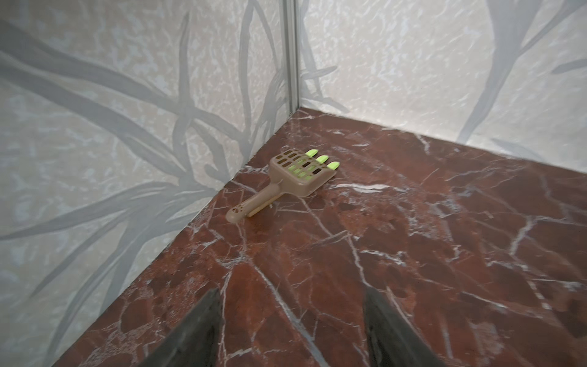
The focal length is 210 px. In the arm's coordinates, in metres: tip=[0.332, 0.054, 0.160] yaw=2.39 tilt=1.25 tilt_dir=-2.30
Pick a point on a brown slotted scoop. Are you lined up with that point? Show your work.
Brown slotted scoop: pixel (298, 173)
Spot straight below the gripper: (302, 354)
Error right in the image: about 0.003 m
Error up in the image: about 0.203 m
Image right, in the arm's axes = (cos(yaw), sin(yaw)) = (cos(2.39), sin(2.39)) = (-0.731, 0.683)
Image up, in the arm's axes = (-sin(yaw), cos(yaw)) = (-0.683, -0.731)
Move = error right * image right + error up * image up = 0.003 * (-0.731, 0.683) + 0.203 * (-0.683, -0.731) = (-0.141, -0.146) m
New position = tip + move = (0.332, 0.054) + (-0.141, -0.146) = (0.191, -0.092) m
Length of the move = sqrt((-0.141)^2 + (-0.146)^2) = 0.203 m
Lined up (within 0.02 m)? 0.203 >= 0.02, so no
